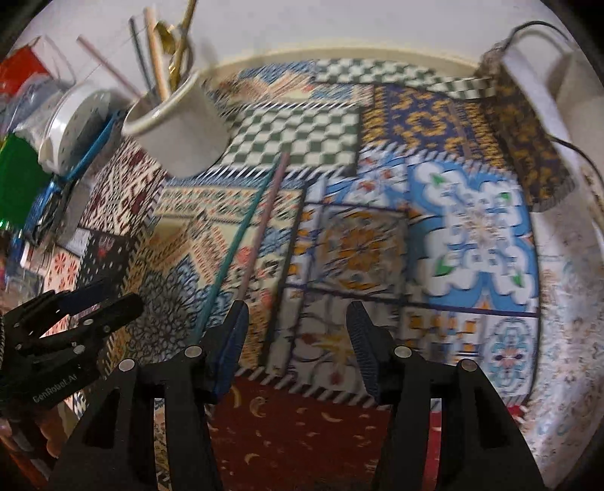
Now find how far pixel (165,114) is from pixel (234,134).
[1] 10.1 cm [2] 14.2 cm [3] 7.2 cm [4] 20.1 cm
1

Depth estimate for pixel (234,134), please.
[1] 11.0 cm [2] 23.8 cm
2

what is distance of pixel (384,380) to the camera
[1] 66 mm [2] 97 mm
1

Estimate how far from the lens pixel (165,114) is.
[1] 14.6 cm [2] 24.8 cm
1

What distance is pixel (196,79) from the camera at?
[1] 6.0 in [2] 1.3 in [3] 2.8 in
1

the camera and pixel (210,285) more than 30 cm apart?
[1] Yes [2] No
2

